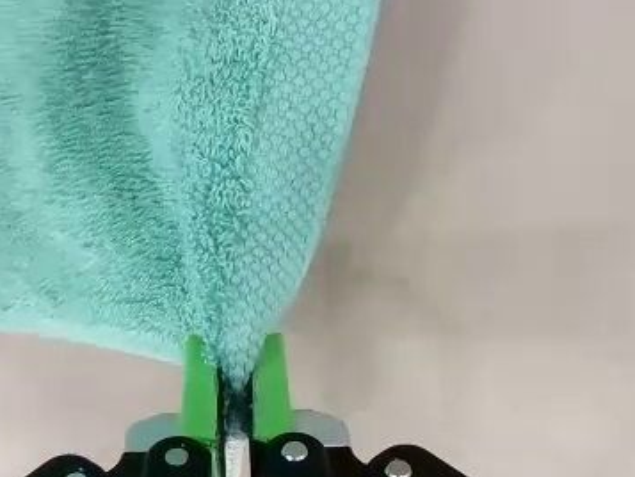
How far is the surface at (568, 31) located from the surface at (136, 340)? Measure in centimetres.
Around 14.3 centimetres
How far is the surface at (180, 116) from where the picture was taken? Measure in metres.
Around 0.146 metres
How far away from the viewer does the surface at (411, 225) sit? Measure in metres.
Around 0.173 metres
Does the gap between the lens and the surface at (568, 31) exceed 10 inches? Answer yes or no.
No
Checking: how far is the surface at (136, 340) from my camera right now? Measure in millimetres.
Around 176 millimetres
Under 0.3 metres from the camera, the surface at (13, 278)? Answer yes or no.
Yes
